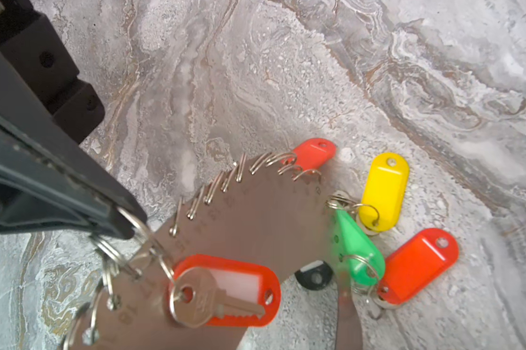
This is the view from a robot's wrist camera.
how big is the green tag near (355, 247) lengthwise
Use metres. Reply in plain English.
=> The estimated length of the green tag near (355, 247) is 0.04 metres.
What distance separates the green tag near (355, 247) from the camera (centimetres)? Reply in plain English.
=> The distance between the lens and the green tag near (355, 247) is 17 centimetres.
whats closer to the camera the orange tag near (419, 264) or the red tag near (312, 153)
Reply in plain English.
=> Looking at the orange tag near (419, 264) and the red tag near (312, 153), what sits nearer the lens is the orange tag.
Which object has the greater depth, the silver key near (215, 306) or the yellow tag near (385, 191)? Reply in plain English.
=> Between the silver key near (215, 306) and the yellow tag near (385, 191), the object deeper in the scene is the yellow tag.
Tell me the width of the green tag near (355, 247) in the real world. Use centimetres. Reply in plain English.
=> A gripper closing on the green tag near (355, 247) needs an opening of about 2 centimetres.
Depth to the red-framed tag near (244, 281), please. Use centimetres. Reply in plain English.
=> From the viewpoint of this photo, the red-framed tag near (244, 281) is 11 centimetres away.
